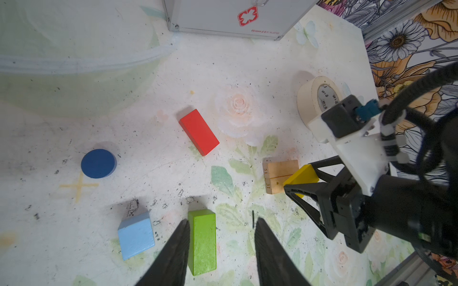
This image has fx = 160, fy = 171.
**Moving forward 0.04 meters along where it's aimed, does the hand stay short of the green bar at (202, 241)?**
yep

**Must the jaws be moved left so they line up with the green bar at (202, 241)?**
yep

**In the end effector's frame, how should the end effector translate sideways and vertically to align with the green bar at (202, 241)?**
0.024 meters left, 0.105 meters down

